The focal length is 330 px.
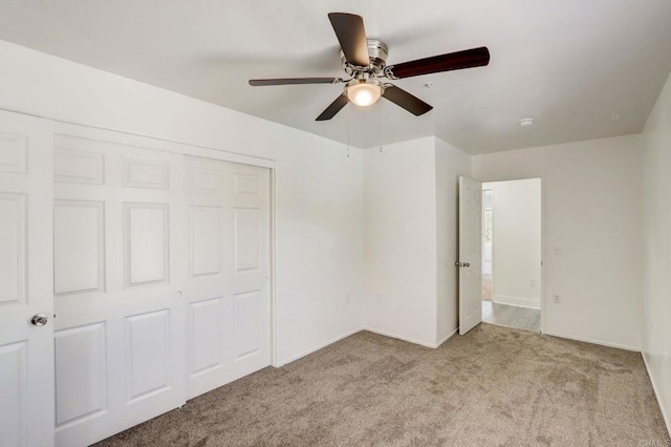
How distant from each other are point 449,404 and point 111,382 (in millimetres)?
2474

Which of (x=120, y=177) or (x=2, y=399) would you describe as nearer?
(x=2, y=399)

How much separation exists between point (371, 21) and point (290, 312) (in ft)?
8.92

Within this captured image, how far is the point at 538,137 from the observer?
12.4 ft

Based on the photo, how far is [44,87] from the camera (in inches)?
76.7

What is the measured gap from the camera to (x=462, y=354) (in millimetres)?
3570

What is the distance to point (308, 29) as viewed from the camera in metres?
1.70

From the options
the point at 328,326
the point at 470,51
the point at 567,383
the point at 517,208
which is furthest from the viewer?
the point at 517,208

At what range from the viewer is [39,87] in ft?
6.34

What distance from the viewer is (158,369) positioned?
8.10 ft

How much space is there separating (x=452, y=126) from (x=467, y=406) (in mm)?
2539

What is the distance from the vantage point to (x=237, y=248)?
3.05 metres

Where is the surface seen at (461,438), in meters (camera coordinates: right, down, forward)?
(0.85, 1.44, 2.21)

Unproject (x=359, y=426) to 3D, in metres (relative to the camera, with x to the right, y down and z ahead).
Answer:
(0.17, 1.44, 2.34)

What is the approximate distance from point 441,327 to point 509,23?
3.21m

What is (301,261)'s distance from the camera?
11.7 ft

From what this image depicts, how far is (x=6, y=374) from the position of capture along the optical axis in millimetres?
1754

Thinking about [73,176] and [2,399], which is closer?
[2,399]

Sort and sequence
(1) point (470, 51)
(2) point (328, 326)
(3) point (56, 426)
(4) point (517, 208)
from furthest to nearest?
(4) point (517, 208) → (2) point (328, 326) → (3) point (56, 426) → (1) point (470, 51)

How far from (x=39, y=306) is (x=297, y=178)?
89.5 inches

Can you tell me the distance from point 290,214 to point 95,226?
1.69m

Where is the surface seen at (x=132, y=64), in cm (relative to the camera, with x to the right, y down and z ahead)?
(-128, -101, 208)

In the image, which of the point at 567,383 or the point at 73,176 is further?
the point at 567,383
